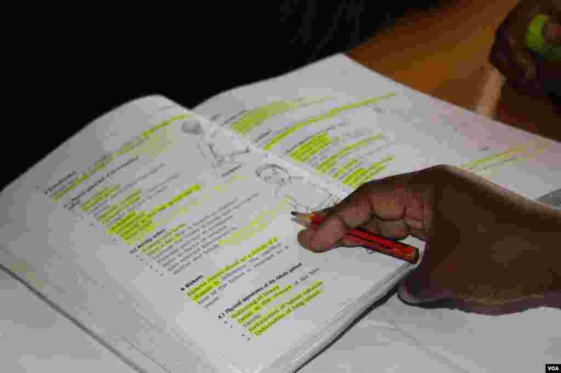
Measure longest side of the pencil. Answer in centimetres. Answer in a sentence.
Answer:
I'd guess 8.8 centimetres.
